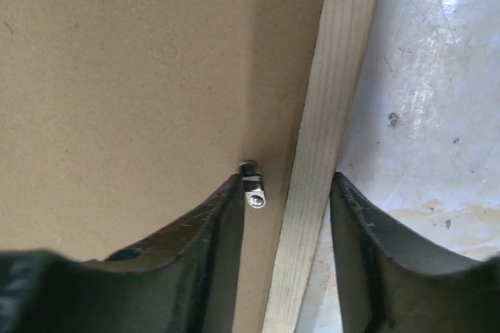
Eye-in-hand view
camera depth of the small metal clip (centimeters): 15.1
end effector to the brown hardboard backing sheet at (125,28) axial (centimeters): 3.1
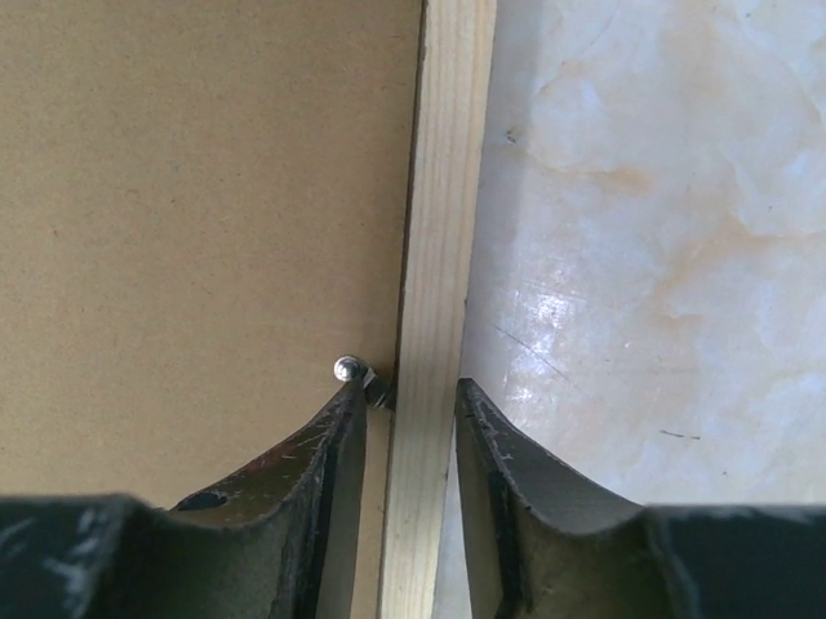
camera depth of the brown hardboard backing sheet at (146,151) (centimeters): 14.1
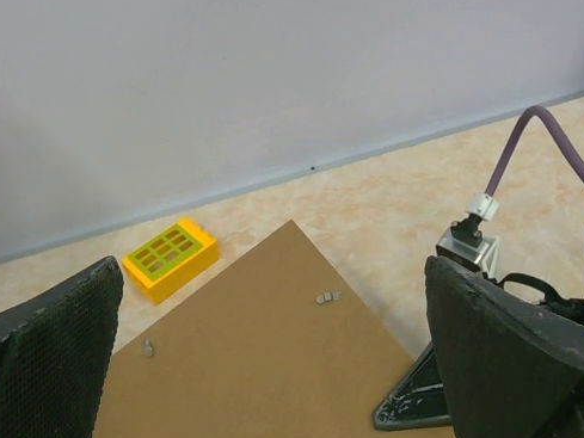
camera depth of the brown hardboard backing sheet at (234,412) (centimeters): 42.9
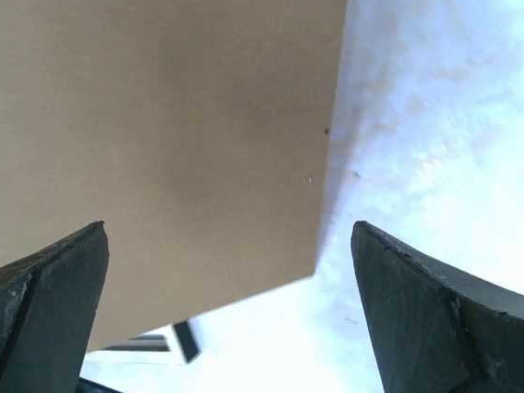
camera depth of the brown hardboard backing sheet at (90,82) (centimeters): 16.9
